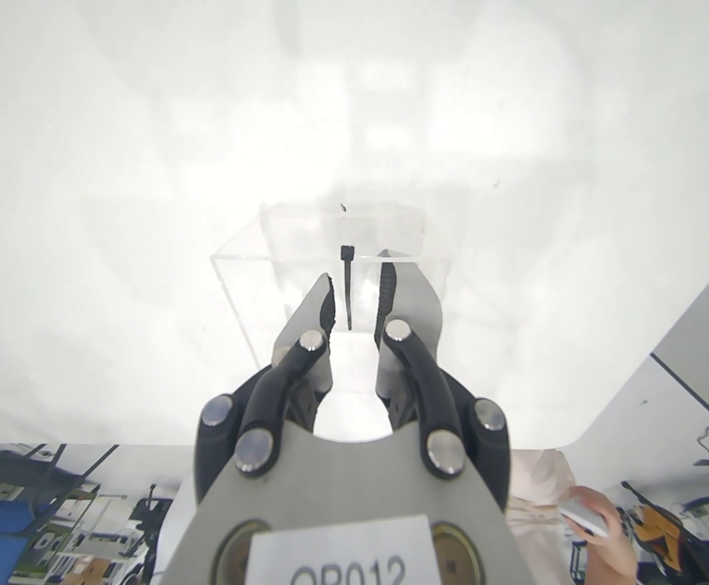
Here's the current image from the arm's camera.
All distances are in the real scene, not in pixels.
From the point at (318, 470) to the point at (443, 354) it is 147 mm.
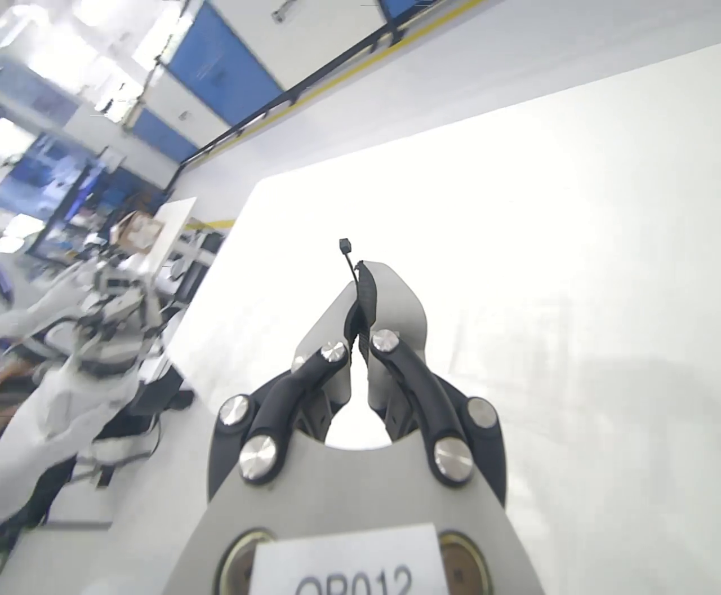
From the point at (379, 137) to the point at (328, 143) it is 567 mm.
